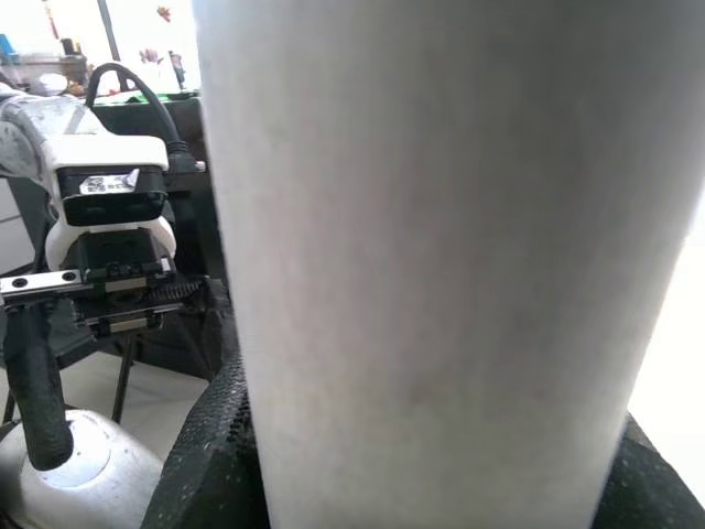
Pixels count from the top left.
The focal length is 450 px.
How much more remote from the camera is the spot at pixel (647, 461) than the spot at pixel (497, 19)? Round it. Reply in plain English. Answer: From the camera, the spot at pixel (647, 461) is more distant than the spot at pixel (497, 19) by 2 cm.
